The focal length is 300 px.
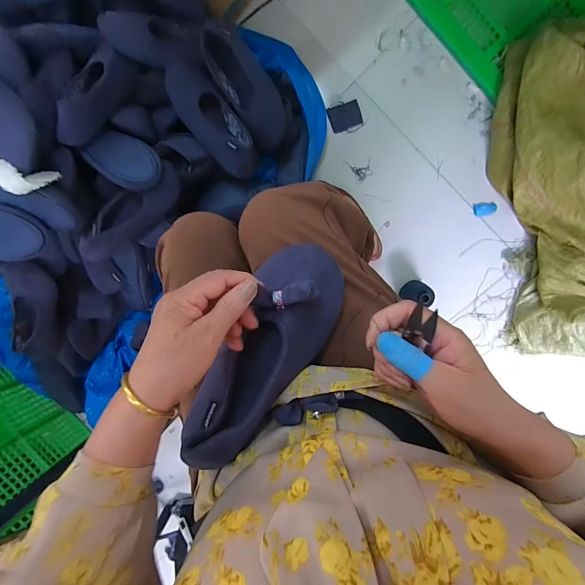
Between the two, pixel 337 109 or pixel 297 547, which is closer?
pixel 297 547

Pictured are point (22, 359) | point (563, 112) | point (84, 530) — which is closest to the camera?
point (84, 530)

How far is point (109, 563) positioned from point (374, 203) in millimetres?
778

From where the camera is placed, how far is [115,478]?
0.738ft

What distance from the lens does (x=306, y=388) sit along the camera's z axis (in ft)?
1.00

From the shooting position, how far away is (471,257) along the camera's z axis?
2.527ft

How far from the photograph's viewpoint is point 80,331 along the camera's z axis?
771 mm

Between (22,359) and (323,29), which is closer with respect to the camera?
(323,29)

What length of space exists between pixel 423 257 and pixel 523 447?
2.028 ft

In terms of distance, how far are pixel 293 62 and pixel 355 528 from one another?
0.89 meters

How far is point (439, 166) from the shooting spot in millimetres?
756

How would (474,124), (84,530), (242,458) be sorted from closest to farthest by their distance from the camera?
(84,530) → (242,458) → (474,124)

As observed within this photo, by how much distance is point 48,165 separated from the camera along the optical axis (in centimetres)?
57.5

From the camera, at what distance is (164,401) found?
233mm

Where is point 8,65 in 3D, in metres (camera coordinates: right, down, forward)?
(-0.517, -0.412, 0.552)

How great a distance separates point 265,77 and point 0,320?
92.4cm

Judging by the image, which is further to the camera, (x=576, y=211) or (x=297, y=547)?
(x=576, y=211)

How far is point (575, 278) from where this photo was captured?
27.34 inches

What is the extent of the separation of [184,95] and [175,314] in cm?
57.3

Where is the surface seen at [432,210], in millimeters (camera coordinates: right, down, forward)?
(353, -207, 765)

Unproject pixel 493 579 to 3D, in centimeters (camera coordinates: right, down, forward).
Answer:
(10.1, 14.5, 15.3)

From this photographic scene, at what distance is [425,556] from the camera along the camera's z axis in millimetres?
162

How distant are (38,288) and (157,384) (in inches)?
26.34
